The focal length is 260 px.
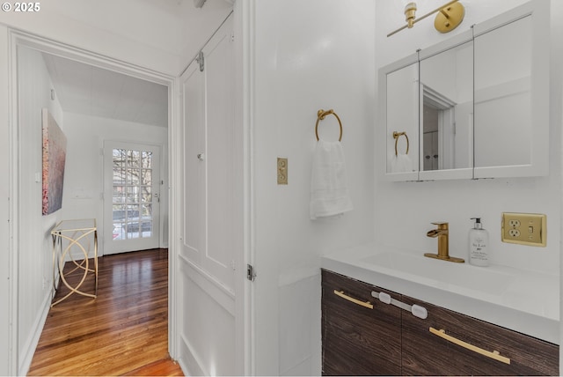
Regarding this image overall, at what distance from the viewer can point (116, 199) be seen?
4.52 metres

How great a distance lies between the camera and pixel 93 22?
1400mm

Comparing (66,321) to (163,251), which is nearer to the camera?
(66,321)

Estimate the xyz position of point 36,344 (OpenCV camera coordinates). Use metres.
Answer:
(-1.83, 1.17, 1.93)

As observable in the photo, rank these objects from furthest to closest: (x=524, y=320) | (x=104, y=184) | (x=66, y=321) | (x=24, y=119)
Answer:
(x=104, y=184) → (x=66, y=321) → (x=24, y=119) → (x=524, y=320)

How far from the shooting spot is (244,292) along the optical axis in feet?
3.32

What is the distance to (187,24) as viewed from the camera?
1.65m

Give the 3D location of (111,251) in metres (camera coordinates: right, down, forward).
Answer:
(-2.94, 1.09, 4.46)

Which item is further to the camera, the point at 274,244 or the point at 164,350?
the point at 164,350

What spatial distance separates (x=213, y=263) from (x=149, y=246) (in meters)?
4.18

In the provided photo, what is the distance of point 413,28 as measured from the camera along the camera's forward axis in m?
1.37

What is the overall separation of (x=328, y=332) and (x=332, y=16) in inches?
61.3

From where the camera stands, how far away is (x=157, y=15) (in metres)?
1.65

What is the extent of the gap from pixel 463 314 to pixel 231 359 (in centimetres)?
97

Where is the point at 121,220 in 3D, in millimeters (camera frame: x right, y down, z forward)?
(-2832, 570, 4578)

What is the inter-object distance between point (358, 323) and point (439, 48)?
1293mm

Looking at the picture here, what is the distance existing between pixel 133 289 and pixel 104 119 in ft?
9.89

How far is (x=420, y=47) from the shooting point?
1339 millimetres

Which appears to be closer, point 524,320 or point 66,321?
point 524,320

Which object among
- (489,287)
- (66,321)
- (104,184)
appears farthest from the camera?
(104,184)

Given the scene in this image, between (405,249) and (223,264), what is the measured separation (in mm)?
958

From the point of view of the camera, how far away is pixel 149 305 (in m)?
2.62

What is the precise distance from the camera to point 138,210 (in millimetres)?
4754
